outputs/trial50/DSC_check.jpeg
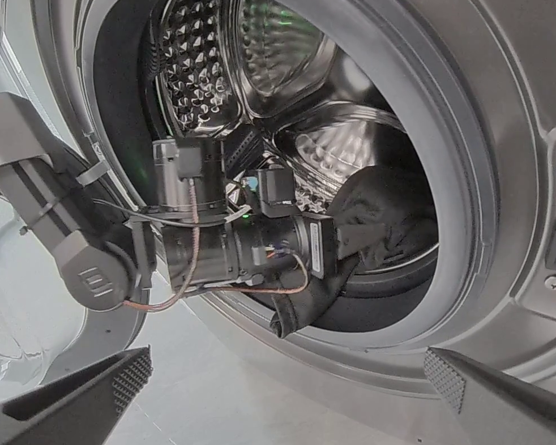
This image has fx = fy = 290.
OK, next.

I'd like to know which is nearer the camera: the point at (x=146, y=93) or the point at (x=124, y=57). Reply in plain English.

Going with the point at (x=124, y=57).

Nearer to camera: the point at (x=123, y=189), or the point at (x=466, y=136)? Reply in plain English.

The point at (x=466, y=136), it seems.

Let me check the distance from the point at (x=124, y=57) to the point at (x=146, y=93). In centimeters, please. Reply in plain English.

Just about 6.1 cm.

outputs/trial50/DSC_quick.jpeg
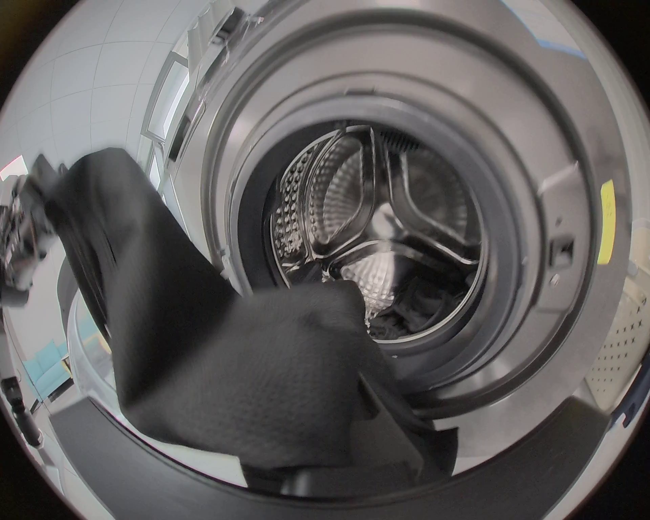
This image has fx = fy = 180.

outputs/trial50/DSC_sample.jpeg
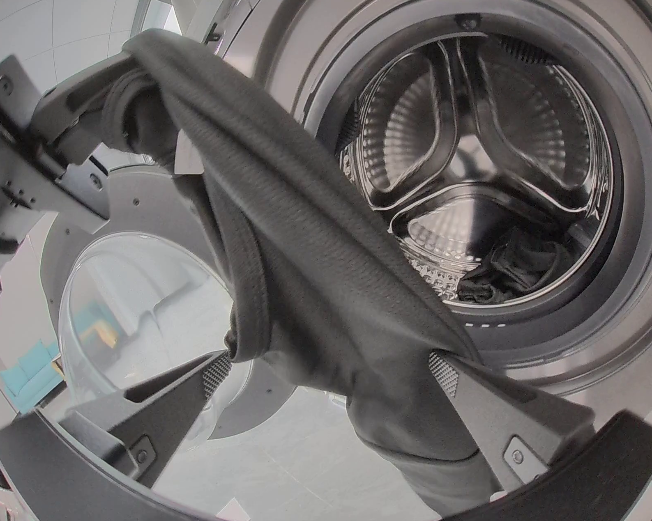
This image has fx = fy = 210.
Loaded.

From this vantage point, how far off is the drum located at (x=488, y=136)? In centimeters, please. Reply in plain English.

26.7 cm.

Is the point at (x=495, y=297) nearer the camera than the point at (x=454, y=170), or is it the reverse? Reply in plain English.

The point at (x=495, y=297) is in front.

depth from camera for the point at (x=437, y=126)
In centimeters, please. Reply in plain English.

Estimated at 31.3 cm.

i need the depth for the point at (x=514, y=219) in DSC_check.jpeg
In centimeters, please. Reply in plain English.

Around 8.6 cm.

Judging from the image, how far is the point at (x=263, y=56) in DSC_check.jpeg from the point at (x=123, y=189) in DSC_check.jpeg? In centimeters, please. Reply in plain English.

Approximately 30.7 cm.

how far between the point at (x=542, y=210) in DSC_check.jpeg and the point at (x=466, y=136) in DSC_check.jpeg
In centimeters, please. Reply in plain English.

Looks like 4.0 cm.

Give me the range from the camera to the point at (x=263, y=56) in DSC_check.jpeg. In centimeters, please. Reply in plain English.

43.7 cm from the camera.

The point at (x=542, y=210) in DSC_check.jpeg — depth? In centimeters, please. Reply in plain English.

The point at (x=542, y=210) in DSC_check.jpeg sits about 7.8 cm away.

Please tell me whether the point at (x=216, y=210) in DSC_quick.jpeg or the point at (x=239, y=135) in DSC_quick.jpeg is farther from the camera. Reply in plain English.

I'd go with the point at (x=216, y=210) in DSC_quick.jpeg.

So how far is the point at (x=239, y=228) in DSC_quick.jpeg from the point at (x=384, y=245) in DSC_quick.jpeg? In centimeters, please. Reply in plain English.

I'd say 32.1 cm.

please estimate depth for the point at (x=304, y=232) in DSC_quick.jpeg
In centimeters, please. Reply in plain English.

Estimated at 52.3 cm.

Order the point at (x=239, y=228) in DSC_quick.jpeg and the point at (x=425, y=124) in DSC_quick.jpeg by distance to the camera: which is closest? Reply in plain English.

The point at (x=425, y=124) in DSC_quick.jpeg is closest.

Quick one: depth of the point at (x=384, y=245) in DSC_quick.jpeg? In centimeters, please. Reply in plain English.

41.0 cm or so.

